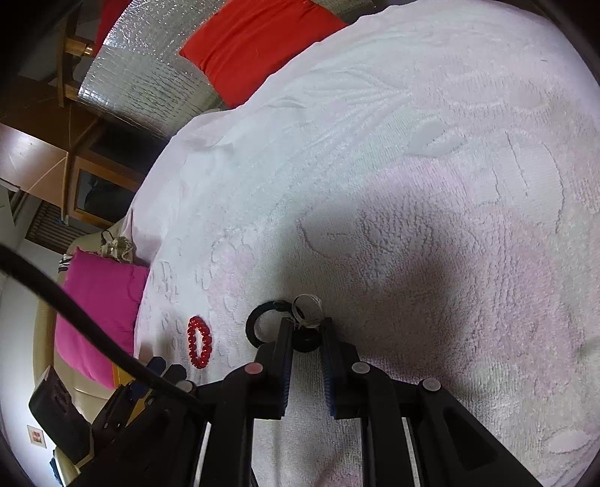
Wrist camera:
Depth check: is the spot at pixel (323, 202) in front of the spot at pixel (288, 168) from the camera's point of view? Return a boolean.
Answer:
true
Depth check: is the spot at pixel (275, 250) in front of the spot at pixel (189, 264) from the camera's point of view? Return a boolean.
Answer:
true
Depth check: is the spot at pixel (229, 160) in front of the spot at pixel (305, 157) from the camera's point of view? Return a boolean.
Answer:
false
Give me the direct distance from the spot at pixel (229, 160) to the spot at pixel (189, 264). (Unit: m) No need to be exact. Tell me briefly.
Answer:
Just about 0.15 meters.
